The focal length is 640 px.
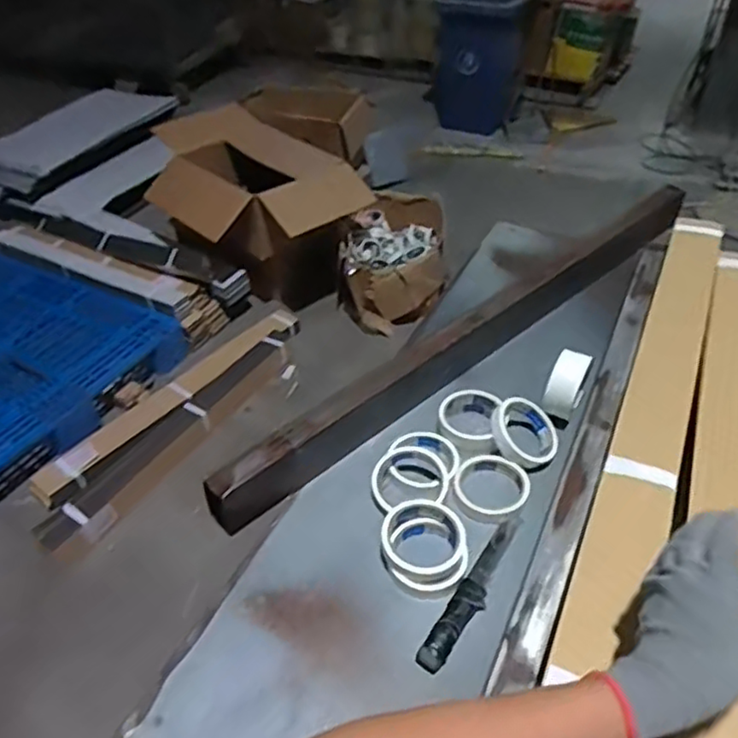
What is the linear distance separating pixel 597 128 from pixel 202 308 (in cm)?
183.3

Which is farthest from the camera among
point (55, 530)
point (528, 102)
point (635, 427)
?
point (528, 102)

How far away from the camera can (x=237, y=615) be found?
643 millimetres

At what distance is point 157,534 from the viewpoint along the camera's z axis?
4.833ft

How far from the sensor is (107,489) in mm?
1452

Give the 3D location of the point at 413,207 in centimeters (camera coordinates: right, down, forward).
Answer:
(14.6, -52.5, 209.5)

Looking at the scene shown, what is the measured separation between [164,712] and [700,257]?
88.0 centimetres

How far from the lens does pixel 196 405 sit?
1.616 meters

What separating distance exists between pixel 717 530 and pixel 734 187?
235.0cm

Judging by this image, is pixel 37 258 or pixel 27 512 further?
pixel 37 258

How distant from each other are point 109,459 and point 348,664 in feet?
3.491

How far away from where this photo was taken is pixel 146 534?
146.3 centimetres

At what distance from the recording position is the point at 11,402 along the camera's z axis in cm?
149.3

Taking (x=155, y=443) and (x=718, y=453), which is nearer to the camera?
(x=718, y=453)

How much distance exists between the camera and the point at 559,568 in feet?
2.011

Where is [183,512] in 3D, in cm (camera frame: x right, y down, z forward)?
(-42.8, 33.0, 148.1)

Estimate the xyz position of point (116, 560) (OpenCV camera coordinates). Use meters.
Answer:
(-0.568, 0.431, 1.446)

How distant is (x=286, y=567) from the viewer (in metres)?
0.711

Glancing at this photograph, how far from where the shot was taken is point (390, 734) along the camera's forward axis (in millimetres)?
344

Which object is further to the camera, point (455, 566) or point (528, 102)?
point (528, 102)

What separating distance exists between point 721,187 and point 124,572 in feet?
7.711

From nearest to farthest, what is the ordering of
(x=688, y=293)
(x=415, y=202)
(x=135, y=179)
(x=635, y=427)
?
(x=635, y=427) < (x=688, y=293) < (x=135, y=179) < (x=415, y=202)

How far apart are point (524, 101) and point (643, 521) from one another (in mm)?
2469
